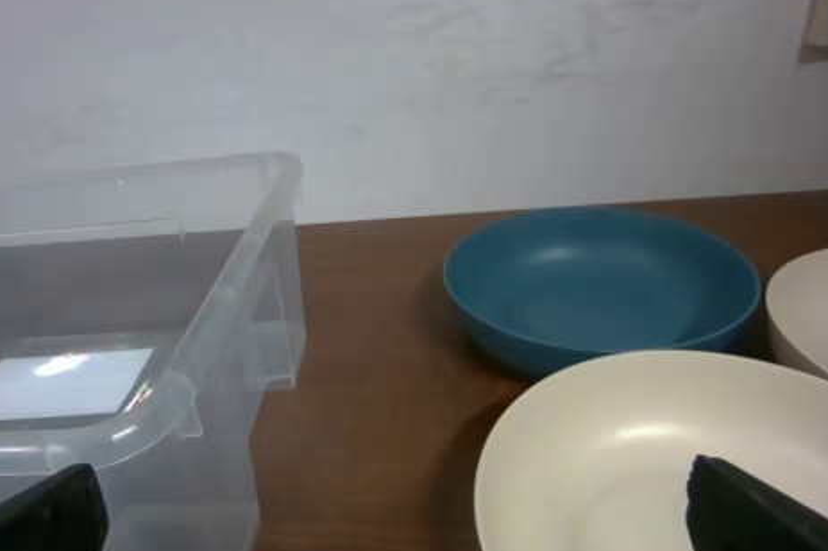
Placing a thin print of this photo face down on a lightbox and looking down through the paper, which side would the container at (58, 317) appear on: right or left?
[A] right
[B] left
A
If a curtain were drawn across the photo starting from the left edge, would the container at (58, 317) be hidden before the centre is?
[A] no
[B] yes
B
If this photo were rotated 180 degrees, would the blue bowl at (578, 283) end up left of centre?
[A] no
[B] yes
B
